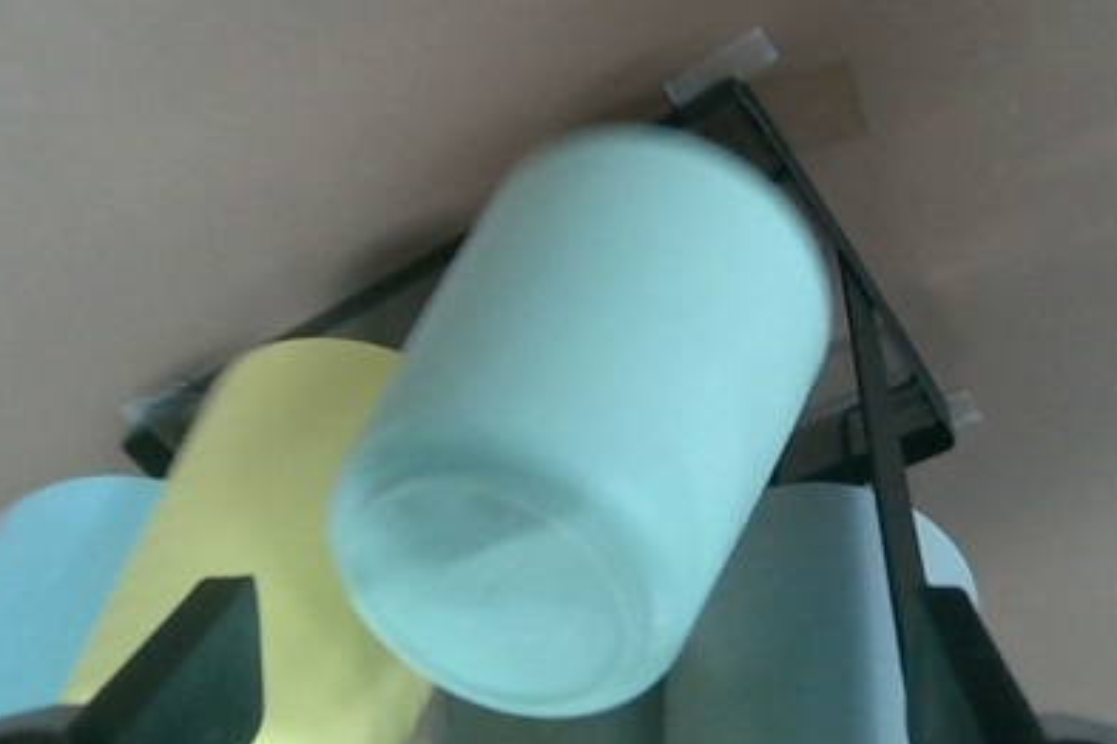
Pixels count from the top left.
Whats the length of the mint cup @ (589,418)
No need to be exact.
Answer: 106 mm
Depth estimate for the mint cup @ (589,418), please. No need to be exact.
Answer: 167 mm
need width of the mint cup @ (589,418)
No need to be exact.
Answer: 65 mm
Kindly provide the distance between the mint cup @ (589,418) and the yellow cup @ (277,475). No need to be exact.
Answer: 76 mm
